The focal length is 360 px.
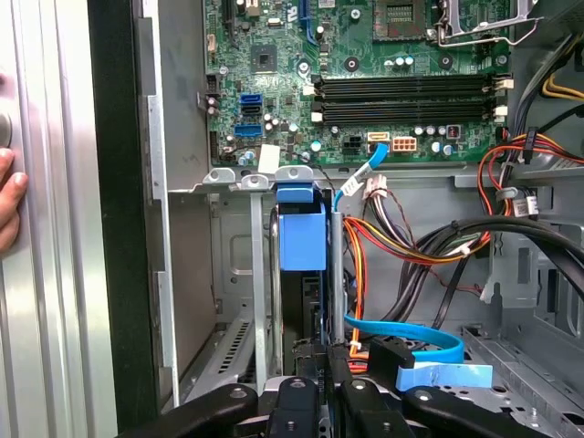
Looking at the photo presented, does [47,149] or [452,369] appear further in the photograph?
[47,149]

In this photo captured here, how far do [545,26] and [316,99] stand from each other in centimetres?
17.3

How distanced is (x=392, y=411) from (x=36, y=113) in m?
0.380

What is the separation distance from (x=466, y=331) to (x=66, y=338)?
1.206 ft

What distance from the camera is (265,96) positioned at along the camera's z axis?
0.298 meters

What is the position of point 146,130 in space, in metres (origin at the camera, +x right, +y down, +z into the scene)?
(-0.062, -0.040, 0.154)

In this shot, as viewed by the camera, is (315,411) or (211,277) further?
(211,277)

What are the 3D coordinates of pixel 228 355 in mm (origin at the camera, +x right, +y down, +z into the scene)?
(-43, 90, 246)

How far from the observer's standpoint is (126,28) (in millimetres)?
145

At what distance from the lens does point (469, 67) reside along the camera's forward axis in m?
0.288

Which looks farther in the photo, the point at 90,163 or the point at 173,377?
the point at 90,163

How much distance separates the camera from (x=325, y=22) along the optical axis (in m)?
0.291

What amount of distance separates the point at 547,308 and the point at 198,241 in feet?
0.975

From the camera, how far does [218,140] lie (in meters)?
0.303

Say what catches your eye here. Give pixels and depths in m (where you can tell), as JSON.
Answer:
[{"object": "disk", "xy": [301, 239], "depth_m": 0.166}, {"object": "blue flat cable", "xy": [406, 331]}]

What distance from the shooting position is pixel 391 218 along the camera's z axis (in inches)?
12.22

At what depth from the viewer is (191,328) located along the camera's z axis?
251 millimetres

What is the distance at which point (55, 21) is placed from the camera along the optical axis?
31.8 cm
